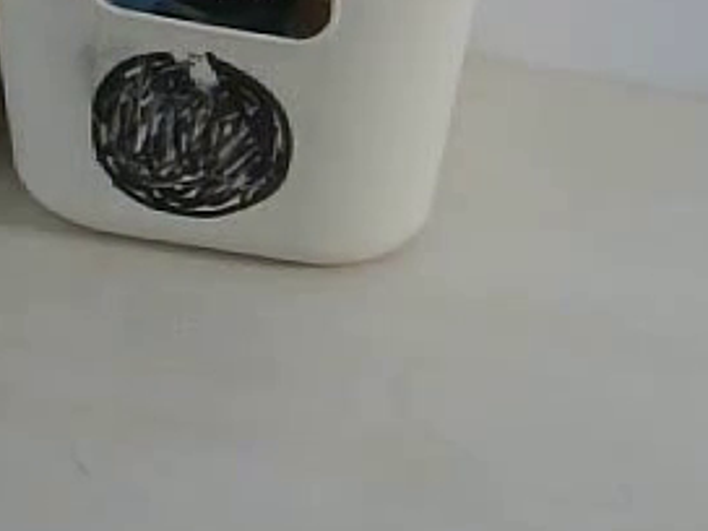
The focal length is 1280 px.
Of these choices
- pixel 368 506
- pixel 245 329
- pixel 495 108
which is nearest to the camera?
pixel 368 506

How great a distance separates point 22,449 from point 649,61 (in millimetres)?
398

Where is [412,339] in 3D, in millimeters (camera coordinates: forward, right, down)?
(462, 21, 27)

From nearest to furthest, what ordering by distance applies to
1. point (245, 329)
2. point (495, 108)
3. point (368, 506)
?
point (368, 506)
point (245, 329)
point (495, 108)

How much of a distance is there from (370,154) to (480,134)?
0.159 metres

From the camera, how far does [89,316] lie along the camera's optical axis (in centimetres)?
45.6

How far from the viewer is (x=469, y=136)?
23.81 inches

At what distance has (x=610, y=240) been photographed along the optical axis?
538 mm

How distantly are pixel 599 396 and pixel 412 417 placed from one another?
0.070 meters

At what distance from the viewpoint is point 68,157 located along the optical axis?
474 mm

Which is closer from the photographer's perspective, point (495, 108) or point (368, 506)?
point (368, 506)

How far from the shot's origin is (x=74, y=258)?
484mm

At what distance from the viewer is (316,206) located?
47.1 centimetres

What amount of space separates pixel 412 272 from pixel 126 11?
0.468ft

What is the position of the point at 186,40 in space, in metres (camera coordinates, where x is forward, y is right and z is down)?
(0.436, -0.054, -0.073)

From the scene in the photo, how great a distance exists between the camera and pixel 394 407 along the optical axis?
1.406 ft

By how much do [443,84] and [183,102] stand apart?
0.301 ft

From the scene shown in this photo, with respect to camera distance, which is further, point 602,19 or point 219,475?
point 602,19

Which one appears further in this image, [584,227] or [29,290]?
[584,227]

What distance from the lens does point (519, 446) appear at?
0.417 meters

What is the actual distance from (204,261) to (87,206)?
0.045 metres

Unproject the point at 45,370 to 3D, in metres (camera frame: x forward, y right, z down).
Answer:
(0.428, -0.098, 0.034)

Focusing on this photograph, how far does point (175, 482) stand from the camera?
388mm
